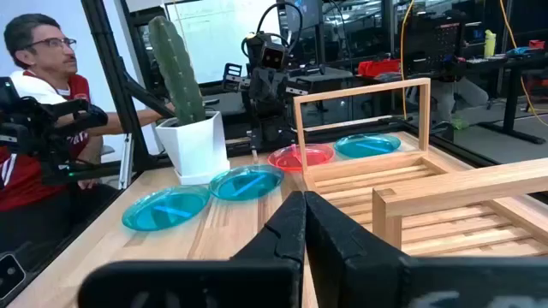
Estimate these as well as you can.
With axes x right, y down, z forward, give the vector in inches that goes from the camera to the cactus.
[-8.4, -7.7, 21.8]
